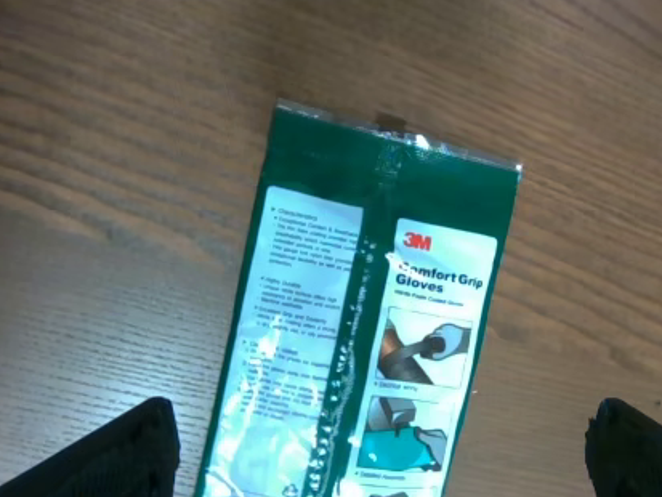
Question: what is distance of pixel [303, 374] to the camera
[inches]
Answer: 10.7 inches.

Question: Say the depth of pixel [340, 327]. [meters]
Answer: 0.273 meters.

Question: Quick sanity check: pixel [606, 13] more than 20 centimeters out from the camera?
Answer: Yes.

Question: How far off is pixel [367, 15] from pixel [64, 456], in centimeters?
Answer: 26.1 centimeters.

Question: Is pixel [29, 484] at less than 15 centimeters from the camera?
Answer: Yes.

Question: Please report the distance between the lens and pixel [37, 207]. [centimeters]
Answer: 26.3 centimeters.

